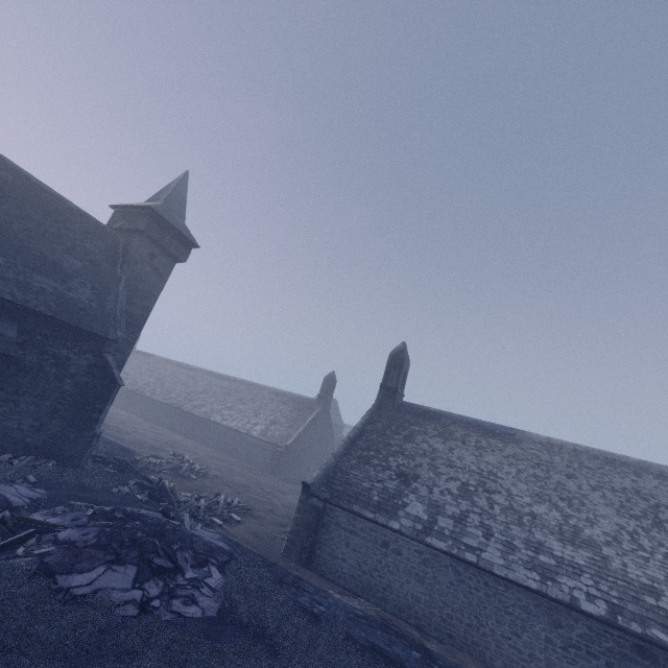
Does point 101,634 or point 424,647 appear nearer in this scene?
point 101,634

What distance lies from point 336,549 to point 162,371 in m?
46.8

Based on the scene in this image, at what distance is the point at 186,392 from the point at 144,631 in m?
42.0

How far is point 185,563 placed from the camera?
11.2m

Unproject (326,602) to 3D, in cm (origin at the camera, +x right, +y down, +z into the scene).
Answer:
(-29, 987, 1227)

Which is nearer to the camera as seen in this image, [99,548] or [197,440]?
[99,548]

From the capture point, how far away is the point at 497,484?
51.8ft

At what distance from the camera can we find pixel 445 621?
12.4 meters

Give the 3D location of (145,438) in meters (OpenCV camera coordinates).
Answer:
(-17.99, 10.02, 31.89)

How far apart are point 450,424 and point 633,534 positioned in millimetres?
8771

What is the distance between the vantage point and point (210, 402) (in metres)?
43.5

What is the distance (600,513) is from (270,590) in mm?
13824

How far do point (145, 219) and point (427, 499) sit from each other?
22429mm

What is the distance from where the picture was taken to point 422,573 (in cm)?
1320

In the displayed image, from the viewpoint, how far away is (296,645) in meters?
8.83

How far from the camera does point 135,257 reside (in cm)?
2106

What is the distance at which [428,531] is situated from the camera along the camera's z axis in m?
13.8

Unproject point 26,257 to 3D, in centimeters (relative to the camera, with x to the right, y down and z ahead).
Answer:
(-1436, -358, 1560)

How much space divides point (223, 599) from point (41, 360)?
13.6 m

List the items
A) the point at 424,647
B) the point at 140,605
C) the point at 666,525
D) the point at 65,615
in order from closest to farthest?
the point at 65,615 → the point at 140,605 → the point at 424,647 → the point at 666,525

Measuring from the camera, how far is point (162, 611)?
903 centimetres

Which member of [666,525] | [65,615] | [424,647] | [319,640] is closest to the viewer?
[65,615]

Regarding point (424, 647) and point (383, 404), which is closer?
point (424, 647)
